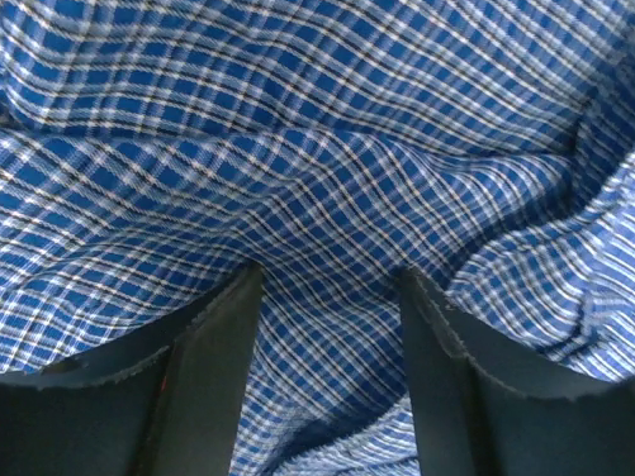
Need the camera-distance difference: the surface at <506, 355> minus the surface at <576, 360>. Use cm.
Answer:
-10.5
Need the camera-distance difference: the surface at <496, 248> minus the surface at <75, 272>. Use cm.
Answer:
2.9
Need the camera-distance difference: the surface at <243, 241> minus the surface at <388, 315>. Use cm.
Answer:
-2.3
